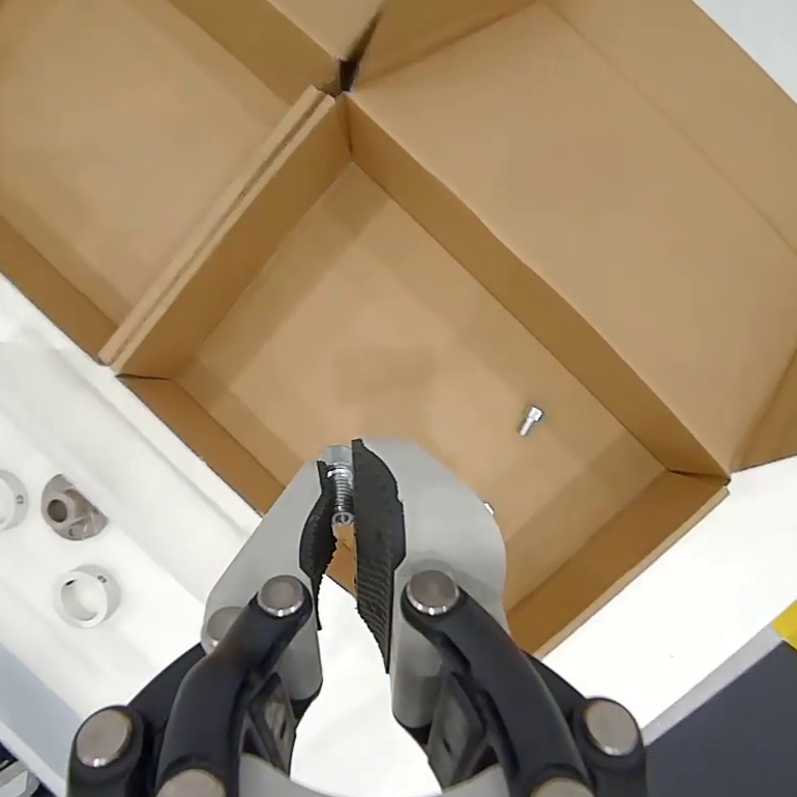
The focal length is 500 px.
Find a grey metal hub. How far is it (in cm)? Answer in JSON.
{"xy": [68, 507], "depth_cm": 37.6}
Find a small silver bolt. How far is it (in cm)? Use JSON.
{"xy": [529, 420], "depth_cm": 33.5}
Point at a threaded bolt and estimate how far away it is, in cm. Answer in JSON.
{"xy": [338, 486], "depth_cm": 12.6}
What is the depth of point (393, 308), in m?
0.346
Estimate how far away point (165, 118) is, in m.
0.345
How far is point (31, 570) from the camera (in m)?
0.415
